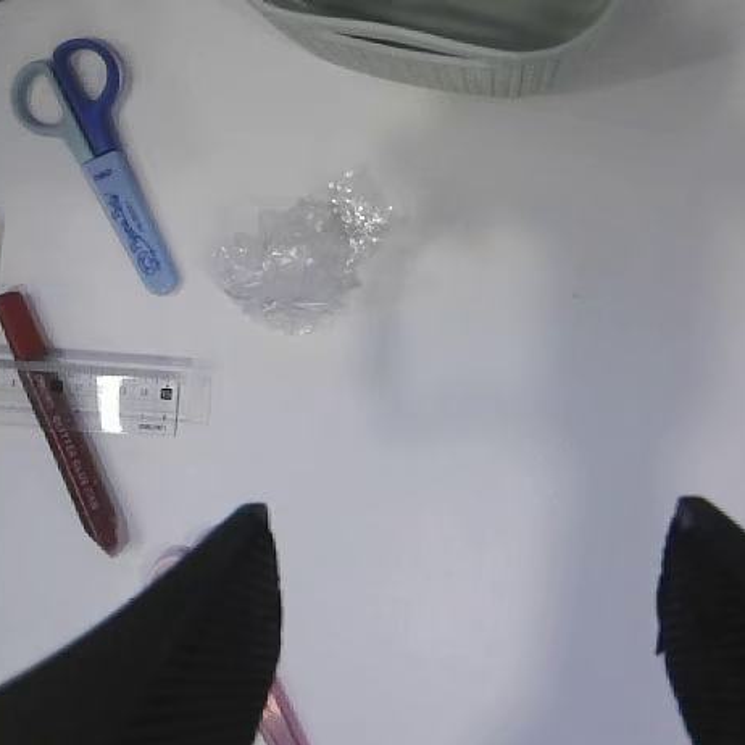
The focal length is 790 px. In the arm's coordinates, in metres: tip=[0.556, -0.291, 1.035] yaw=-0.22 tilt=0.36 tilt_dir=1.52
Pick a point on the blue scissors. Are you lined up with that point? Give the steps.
Blue scissors: at (84, 128)
Spot straight below the gripper: (488, 373)
Gap right in the image: about -0.185 m
Gap up in the image: about 0.113 m
Image right, in the arm's axes = (cos(yaw), sin(yaw)) = (cos(-0.22), sin(-0.22)) = (0.976, -0.218)
Image up, in the arm's axes = (-sin(yaw), cos(yaw)) = (0.218, 0.976)
Move = gap right * image right + gap up * image up = -0.185 * (0.976, -0.218) + 0.113 * (0.218, 0.976) = (-0.156, 0.151) m
Target = tip + move = (0.556, -0.291) + (-0.156, 0.151) = (0.400, -0.140) m
Length of the move = sqrt((-0.156)^2 + 0.151^2) = 0.217 m
Lined up (within 0.02 m)? 0.217 >= 0.02, so no
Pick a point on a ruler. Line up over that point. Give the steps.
Ruler: at (123, 395)
Spot straight below the gripper: (488, 373)
Gap right in the image: about -0.169 m
Gap up in the image: about -0.010 m
Image right, in the arm's axes = (cos(yaw), sin(yaw)) = (cos(-0.22), sin(-0.22)) = (0.976, -0.218)
Image up, in the arm's axes = (-sin(yaw), cos(yaw)) = (0.218, 0.976)
Move = gap right * image right + gap up * image up = -0.169 * (0.976, -0.218) + (-0.010) * (0.218, 0.976) = (-0.167, 0.027) m
Target = tip + move = (0.556, -0.291) + (-0.167, 0.027) = (0.389, -0.264) m
Length of the move = sqrt((-0.167)^2 + 0.027^2) = 0.169 m
Lined up before the move (within 0.02 m)? 0.169 >= 0.02, so no
